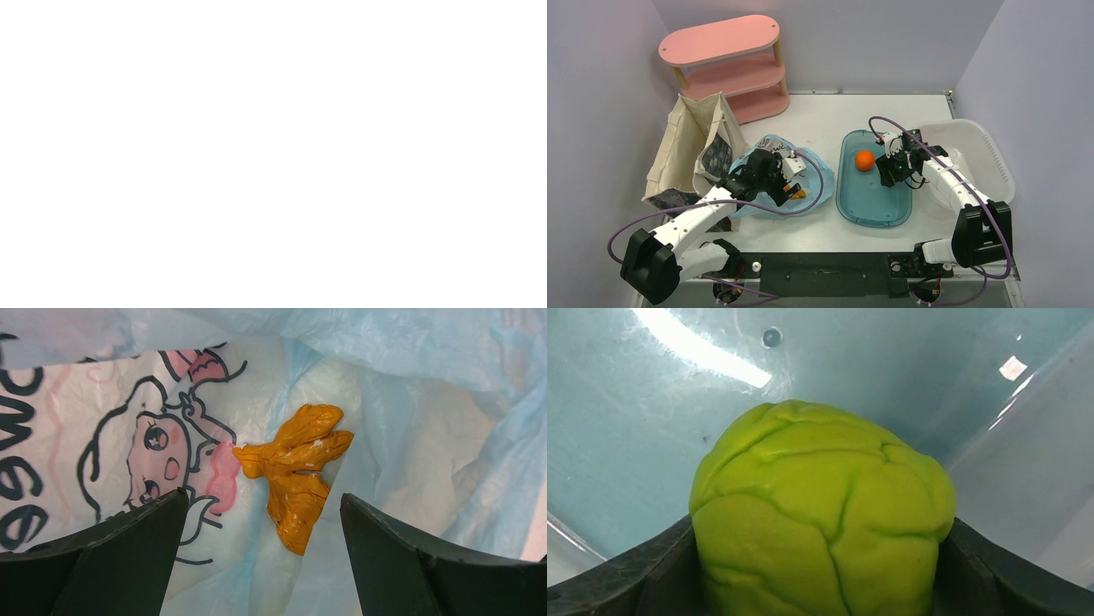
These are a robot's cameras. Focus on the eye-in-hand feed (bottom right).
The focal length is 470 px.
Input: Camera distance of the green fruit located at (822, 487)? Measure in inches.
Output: Around 4.1 inches.
